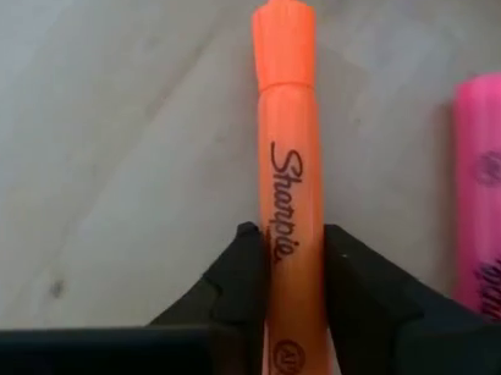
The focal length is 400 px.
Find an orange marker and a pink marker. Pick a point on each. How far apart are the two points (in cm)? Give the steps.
Orange marker: at (284, 167), depth ≈ 9.3 cm
Pink marker: at (494, 192), depth ≈ 8.8 cm
Difference across the image ≈ 4.7 cm
Depth difference = 9.3 − 8.8 = 0.5 cm
Distance = √(difference across the image² + depth difference²) = √(4.7² + 0.5²) = 4.7 cm
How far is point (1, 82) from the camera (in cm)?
11.6
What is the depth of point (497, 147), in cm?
8.9
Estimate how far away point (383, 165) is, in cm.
10.4
